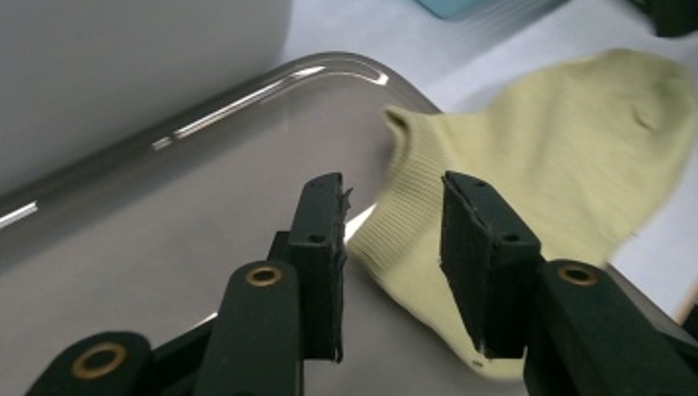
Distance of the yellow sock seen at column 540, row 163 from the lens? 16.8cm
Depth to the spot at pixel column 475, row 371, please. 13.2cm
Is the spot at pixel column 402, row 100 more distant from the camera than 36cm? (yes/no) no
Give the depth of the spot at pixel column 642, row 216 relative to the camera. 17.0cm
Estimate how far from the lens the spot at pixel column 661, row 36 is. 17.2cm
